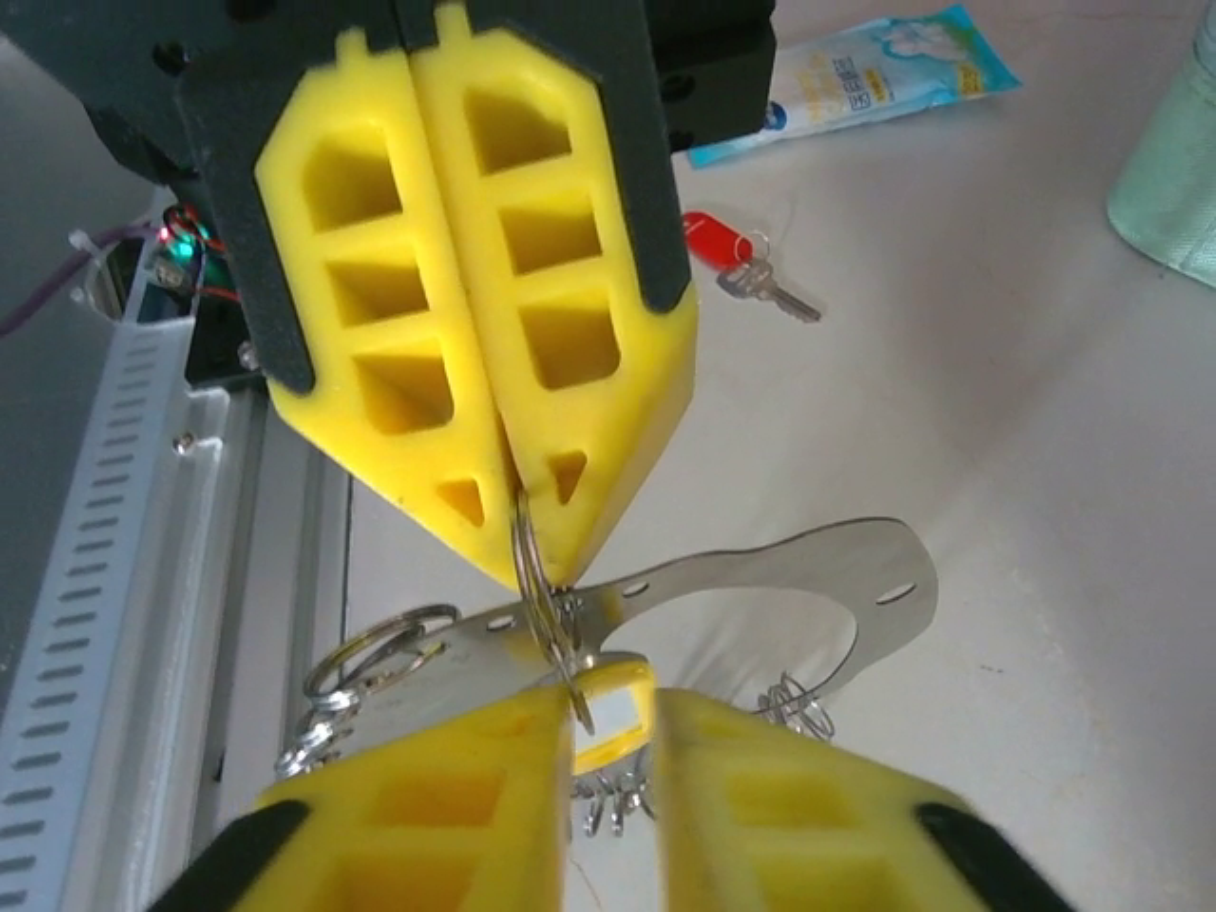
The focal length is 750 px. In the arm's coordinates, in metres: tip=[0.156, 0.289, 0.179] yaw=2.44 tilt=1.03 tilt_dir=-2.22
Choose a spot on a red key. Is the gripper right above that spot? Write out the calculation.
Red key: at (717, 244)
Going straight down, the gripper lands at: (655, 845)
Offset right in the image: about 0.037 m
Offset up in the image: about 0.264 m
Image right, in the arm's axes = (cos(yaw), sin(yaw)) = (cos(2.44), sin(2.44)) = (-0.764, 0.645)
Image up, in the arm's axes = (-sin(yaw), cos(yaw)) = (-0.645, -0.764)
Move = offset right * image right + offset up * image up = 0.037 * (-0.764, 0.645) + 0.264 * (-0.645, -0.764) = (-0.199, -0.178) m
Goal = tip + move = (0.156, 0.289) + (-0.199, -0.178) = (-0.043, 0.111) m
Distance to move = sqrt((-0.199)^2 + (-0.178)^2) = 0.267 m
Lined up (within 0.02 m)? 0.267 >= 0.02, so no
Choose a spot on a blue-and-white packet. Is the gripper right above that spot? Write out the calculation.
Blue-and-white packet: at (855, 80)
Going straight down, the gripper lands at: (655, 845)
Offset right in the image: about 0.118 m
Offset up in the image: about 0.367 m
Image right, in the arm's axes = (cos(yaw), sin(yaw)) = (cos(2.44), sin(2.44)) = (-0.764, 0.645)
Image up, in the arm's axes = (-sin(yaw), cos(yaw)) = (-0.645, -0.764)
Move = offset right * image right + offset up * image up = 0.118 * (-0.764, 0.645) + 0.367 * (-0.645, -0.764) = (-0.327, -0.204) m
Goal = tip + move = (0.156, 0.289) + (-0.327, -0.204) = (-0.171, 0.085) m
Distance to move = sqrt((-0.327)^2 + (-0.204)^2) = 0.385 m
Lined up (within 0.02 m)? 0.385 >= 0.02, so no
